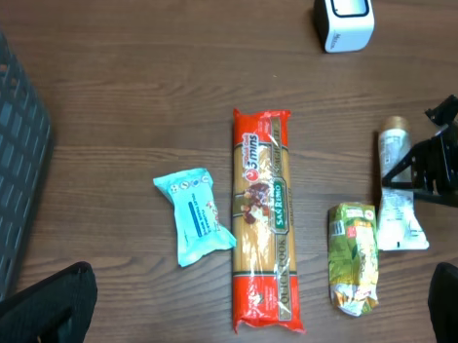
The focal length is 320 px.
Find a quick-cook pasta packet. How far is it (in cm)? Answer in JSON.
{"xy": [266, 290], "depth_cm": 38.6}
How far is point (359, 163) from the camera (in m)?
0.51
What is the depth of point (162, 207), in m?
0.44
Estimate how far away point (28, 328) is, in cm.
6.9
